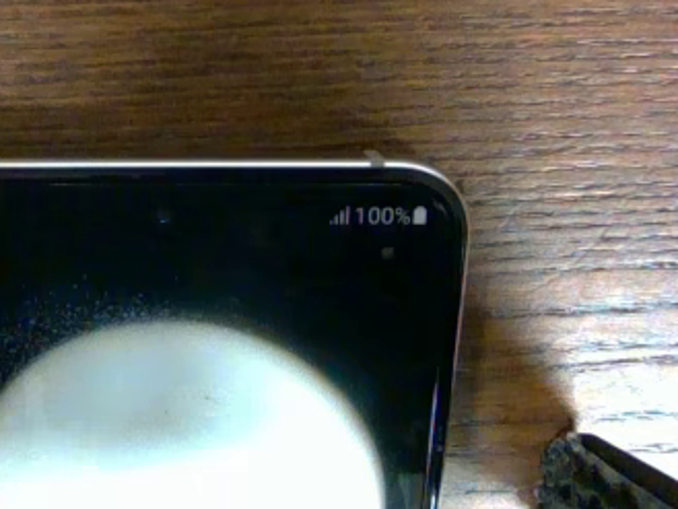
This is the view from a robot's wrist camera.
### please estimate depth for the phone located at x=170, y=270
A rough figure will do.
8 centimeters.

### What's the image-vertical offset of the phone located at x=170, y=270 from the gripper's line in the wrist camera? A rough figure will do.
Up: 3 centimeters.

